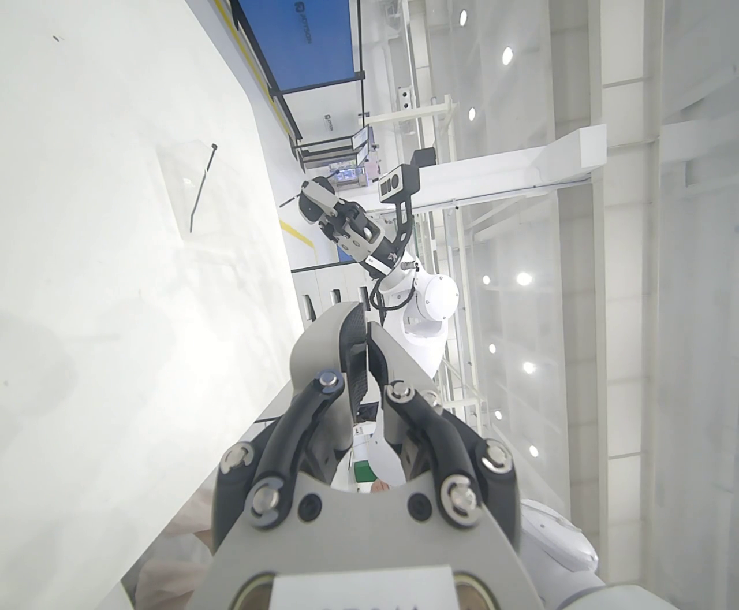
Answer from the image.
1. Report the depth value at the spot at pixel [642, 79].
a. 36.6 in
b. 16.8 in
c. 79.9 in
c
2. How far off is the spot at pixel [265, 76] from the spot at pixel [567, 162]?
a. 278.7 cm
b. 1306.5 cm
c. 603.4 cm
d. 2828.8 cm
a
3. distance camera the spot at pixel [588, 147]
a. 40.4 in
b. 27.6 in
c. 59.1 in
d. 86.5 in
d
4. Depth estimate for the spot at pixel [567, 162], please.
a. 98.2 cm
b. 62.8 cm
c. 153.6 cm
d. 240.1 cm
d
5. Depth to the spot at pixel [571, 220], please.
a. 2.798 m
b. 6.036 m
a
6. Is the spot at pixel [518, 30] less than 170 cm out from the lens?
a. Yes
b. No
b
